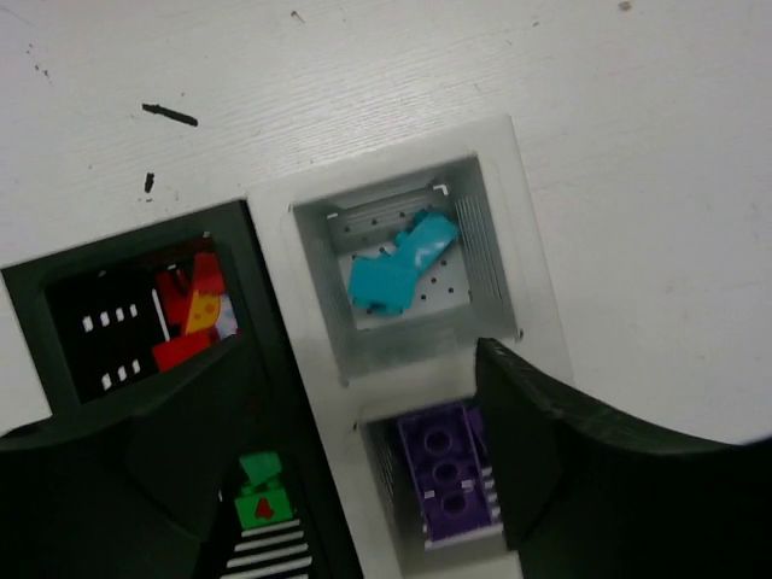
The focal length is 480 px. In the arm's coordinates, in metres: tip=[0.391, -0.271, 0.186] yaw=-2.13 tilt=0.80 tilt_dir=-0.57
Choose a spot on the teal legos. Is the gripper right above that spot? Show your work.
Teal legos: pixel (398, 267)
Spot straight below the gripper: (367, 306)
Offset right in the image ≈ 0.017 m
Offset up in the image ≈ 0.022 m
Image right, in the arm's axes = (cos(yaw), sin(yaw)) = (cos(-2.13), sin(-2.13)) = (-0.531, -0.848)
Image up, in the arm's axes = (-sin(yaw), cos(yaw)) = (0.848, -0.531)
Move = offset right × image right + offset up × image up = 0.017 × (-0.531, -0.848) + 0.022 × (0.848, -0.531) = (0.010, -0.026) m
Target = tip + move = (0.391, -0.271) + (0.010, -0.026) = (0.401, -0.297) m
Length of the move = √(0.010² + (-0.026)²) = 0.028 m
Lined up (within 0.02 m)? 0.028 ≥ 0.02, so no
